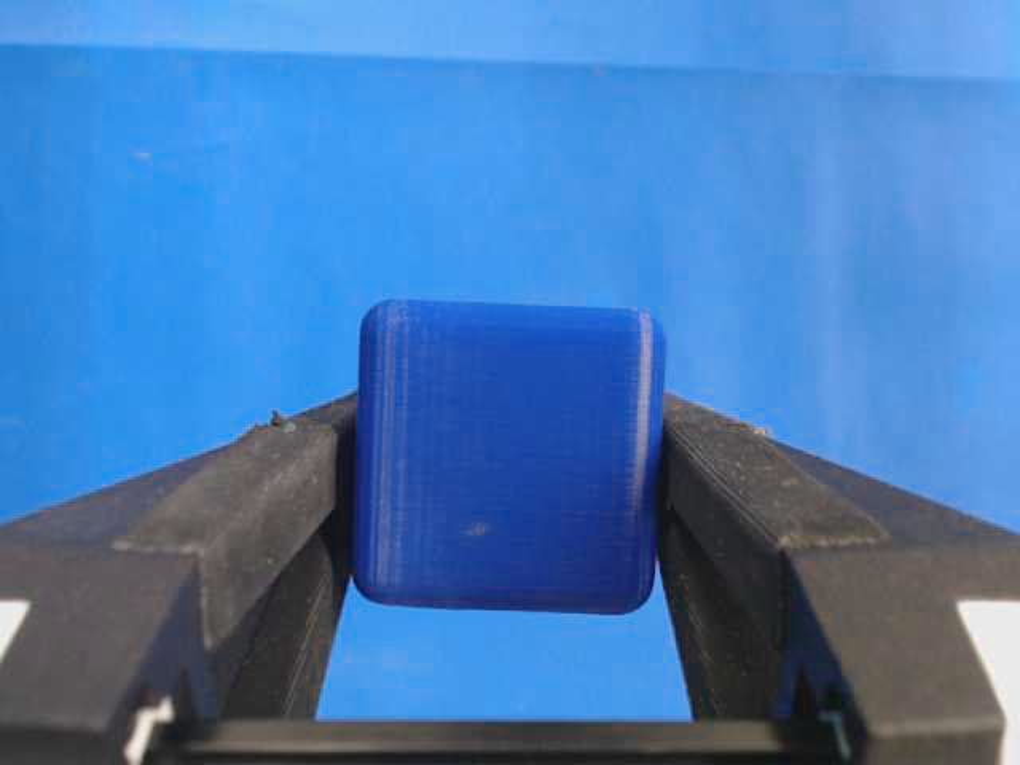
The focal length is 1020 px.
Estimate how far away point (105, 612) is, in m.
0.09
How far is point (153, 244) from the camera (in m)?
0.37
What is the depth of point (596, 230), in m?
0.37
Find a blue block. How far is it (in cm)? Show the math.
Location: (507, 459)
Opposite edges: (501, 610), (513, 305)
Span in pixels = sqrt((513 - 501)^2 + (610 - 305)^2) = 305 px
Physical span ≈ 4.1 cm
Depth = focal length * physical span / span in pixels = 1020 * 4.1 / 305 = 13.7 cm
